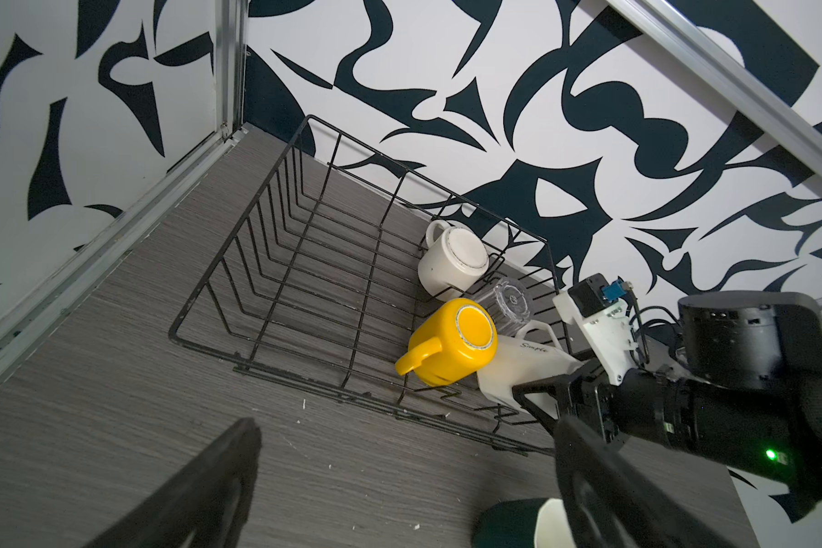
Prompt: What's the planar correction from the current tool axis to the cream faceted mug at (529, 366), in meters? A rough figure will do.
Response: 0.14 meters right; 0.16 meters down

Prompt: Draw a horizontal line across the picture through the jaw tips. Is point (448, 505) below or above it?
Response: Below

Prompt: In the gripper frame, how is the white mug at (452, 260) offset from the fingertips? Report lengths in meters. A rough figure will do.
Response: 0.07 meters right; 0.10 meters down; 0.32 meters forward

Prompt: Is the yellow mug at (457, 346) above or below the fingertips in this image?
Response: Above

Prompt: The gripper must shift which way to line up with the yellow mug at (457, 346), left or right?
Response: Right

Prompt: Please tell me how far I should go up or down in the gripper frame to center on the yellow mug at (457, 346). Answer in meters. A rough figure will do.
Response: 0.13 meters down

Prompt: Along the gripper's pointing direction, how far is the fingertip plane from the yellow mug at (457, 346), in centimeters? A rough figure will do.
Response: 19 centimeters

